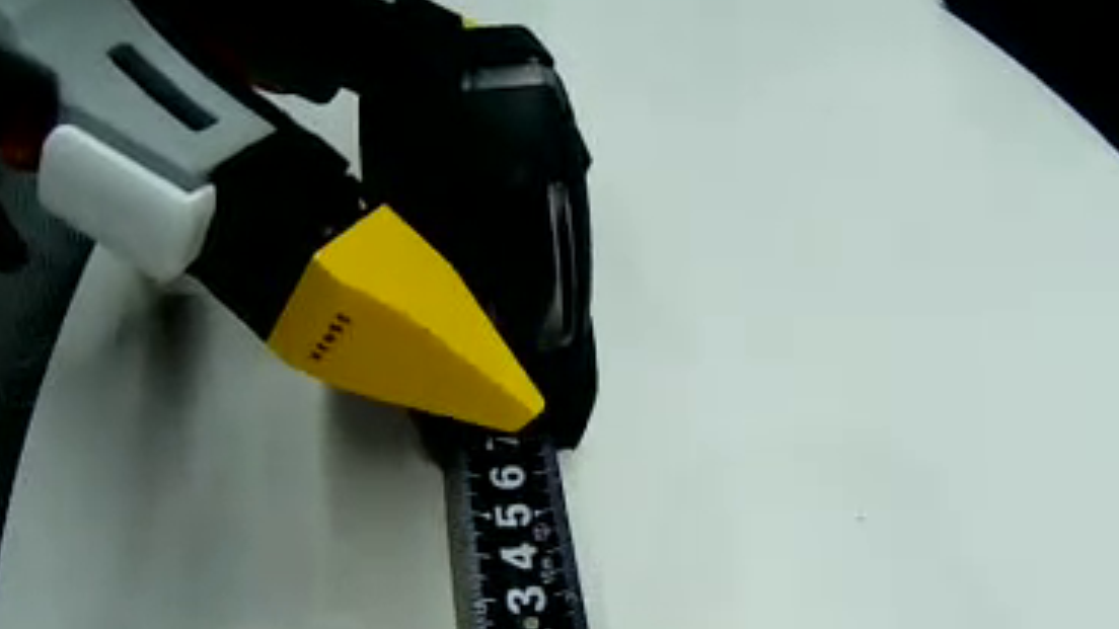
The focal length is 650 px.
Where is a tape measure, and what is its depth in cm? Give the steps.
Pixel: (518, 591)
Edges: (457, 604), (580, 582)
Span in the image = √((580 − 457)² + (604 − 582)²) = 125 px
True span ≈ 2.5 cm
Distance from the camera = focal length × true span / span in the image = 650 × 2.5 / 125 = 13.0 cm
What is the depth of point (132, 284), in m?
0.210
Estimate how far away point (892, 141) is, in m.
0.244
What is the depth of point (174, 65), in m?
0.094
